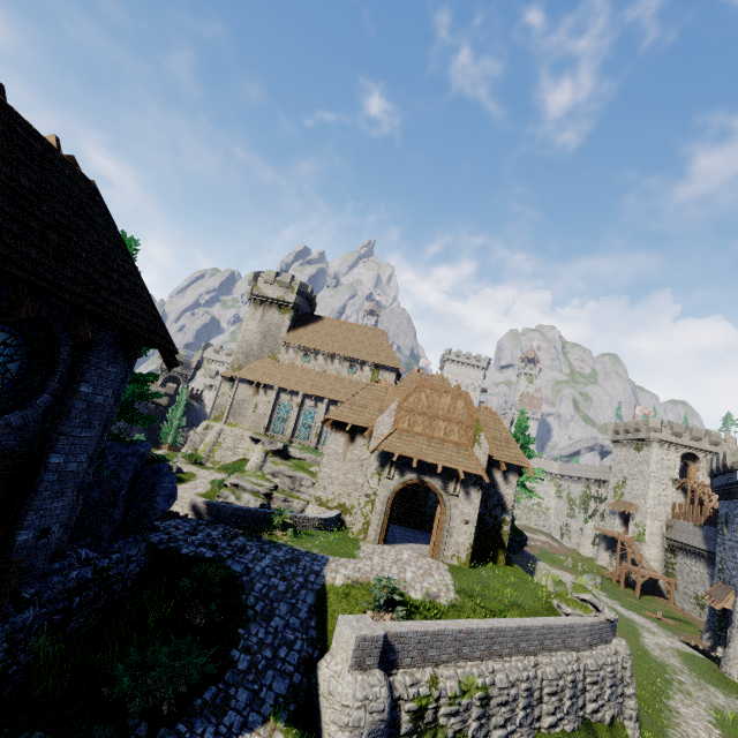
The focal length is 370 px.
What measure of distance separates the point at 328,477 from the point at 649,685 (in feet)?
77.0

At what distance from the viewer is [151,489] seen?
36.9ft

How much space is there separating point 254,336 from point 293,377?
887cm

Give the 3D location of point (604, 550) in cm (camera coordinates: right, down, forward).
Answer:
(3697, 2847, 5784)

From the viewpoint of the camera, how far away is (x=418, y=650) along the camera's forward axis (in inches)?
429

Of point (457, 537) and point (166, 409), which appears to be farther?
point (166, 409)

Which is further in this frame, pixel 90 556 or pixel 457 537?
pixel 457 537

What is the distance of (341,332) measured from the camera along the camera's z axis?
49.1m

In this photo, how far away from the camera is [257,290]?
159 feet

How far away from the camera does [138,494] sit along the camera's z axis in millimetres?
11008

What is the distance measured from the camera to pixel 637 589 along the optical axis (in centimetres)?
4444

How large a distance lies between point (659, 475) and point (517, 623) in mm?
52656

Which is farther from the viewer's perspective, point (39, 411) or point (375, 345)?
point (375, 345)

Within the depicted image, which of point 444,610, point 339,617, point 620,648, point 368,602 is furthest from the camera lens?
point 620,648

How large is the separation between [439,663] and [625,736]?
11355mm

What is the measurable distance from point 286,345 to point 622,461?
55385 mm

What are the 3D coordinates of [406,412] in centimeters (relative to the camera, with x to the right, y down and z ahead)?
(211, 244, 2081)

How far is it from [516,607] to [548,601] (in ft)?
10.2

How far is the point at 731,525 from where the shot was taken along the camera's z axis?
3244 centimetres

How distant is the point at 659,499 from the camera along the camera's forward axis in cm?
5128

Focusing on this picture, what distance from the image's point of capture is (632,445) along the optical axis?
5747cm

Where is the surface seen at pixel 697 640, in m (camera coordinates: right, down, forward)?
(30.48, 25.23, 34.28)

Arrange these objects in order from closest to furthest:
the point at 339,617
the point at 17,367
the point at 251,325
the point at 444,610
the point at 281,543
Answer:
the point at 17,367
the point at 339,617
the point at 444,610
the point at 281,543
the point at 251,325
